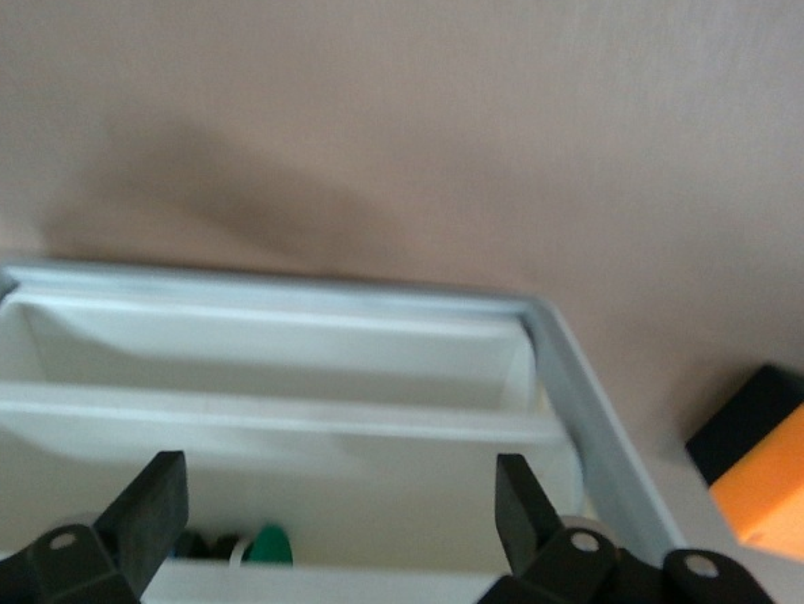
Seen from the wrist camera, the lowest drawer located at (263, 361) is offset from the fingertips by 48 mm to the left.
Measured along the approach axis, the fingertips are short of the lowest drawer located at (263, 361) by 112 mm.
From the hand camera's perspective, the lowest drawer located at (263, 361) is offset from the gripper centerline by 12 mm up.
